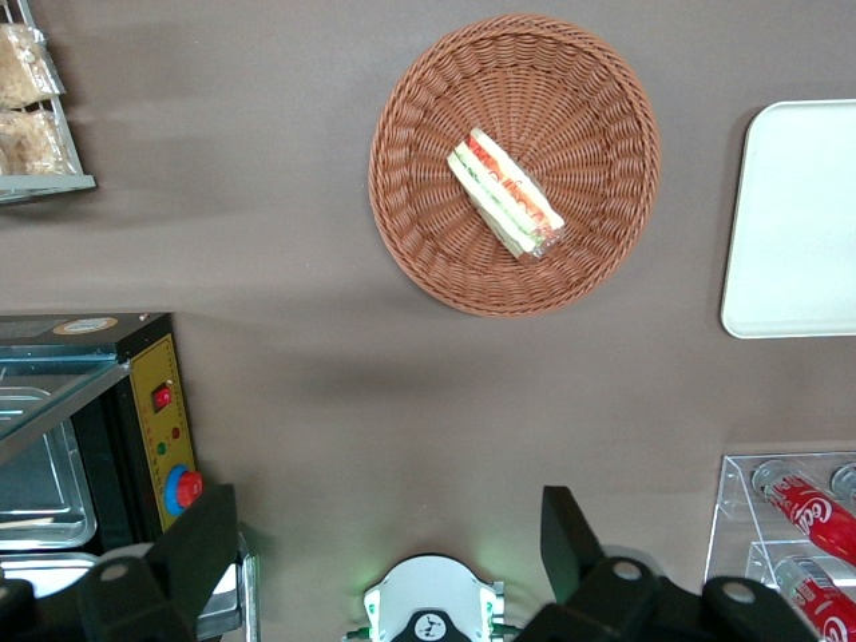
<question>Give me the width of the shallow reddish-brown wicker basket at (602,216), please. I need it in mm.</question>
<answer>around 289 mm</answer>
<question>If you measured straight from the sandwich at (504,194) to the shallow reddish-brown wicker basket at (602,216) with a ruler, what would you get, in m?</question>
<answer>around 0.140 m</answer>
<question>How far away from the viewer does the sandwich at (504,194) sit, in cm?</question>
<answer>around 49.5 cm</answer>
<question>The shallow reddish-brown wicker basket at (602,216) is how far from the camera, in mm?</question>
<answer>around 569 mm</answer>
